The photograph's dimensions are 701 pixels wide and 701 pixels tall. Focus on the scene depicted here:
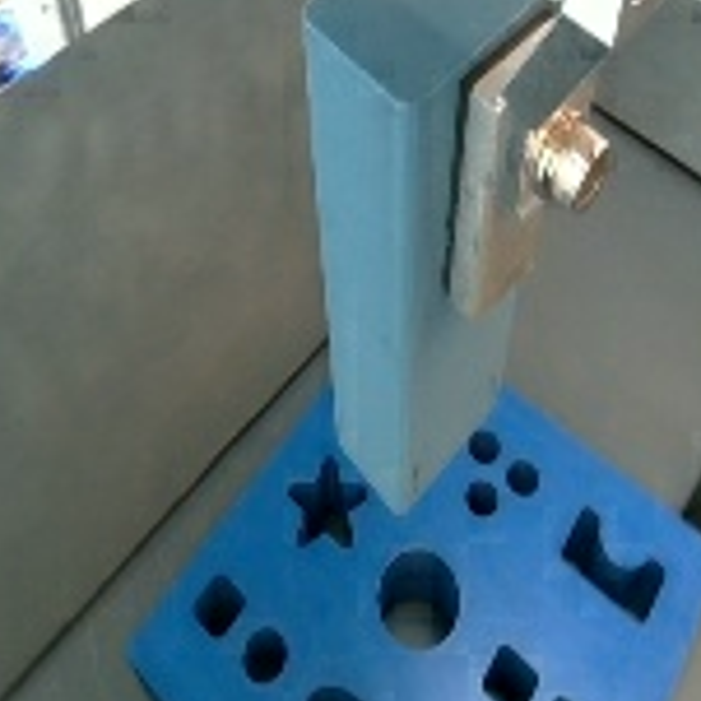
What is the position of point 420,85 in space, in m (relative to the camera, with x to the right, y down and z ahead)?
(0.011, -0.032, 0.116)

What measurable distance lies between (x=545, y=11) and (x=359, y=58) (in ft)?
0.108

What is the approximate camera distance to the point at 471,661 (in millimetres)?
362

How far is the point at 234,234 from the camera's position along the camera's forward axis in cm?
47.8

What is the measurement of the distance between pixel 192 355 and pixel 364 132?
35.5 centimetres

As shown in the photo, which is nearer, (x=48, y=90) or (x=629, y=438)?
(x=48, y=90)

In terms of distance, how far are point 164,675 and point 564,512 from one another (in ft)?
0.725

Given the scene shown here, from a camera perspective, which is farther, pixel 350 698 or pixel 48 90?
pixel 48 90

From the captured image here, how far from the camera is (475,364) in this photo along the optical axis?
18.0 centimetres

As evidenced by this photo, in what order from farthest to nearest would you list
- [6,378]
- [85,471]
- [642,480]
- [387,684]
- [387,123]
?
[642,480] > [85,471] > [6,378] > [387,684] > [387,123]

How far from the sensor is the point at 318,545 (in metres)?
0.396

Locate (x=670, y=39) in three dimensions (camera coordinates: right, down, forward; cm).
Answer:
(27.0, -19.7, 60.1)

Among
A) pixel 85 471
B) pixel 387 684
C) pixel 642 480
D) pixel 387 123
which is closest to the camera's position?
pixel 387 123

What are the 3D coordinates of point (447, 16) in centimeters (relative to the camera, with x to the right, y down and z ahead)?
(1.6, -4.2, 12.1)

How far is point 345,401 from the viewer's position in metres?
0.185

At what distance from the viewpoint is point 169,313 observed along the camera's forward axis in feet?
1.487

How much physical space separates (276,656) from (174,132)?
0.786 ft

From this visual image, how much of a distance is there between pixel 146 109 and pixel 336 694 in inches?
10.69

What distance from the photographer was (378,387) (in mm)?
170

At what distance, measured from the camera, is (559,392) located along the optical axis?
0.498 m

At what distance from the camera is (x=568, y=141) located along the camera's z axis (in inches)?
4.51

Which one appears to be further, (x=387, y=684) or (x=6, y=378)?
(x=6, y=378)

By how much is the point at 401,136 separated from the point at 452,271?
0.032 meters
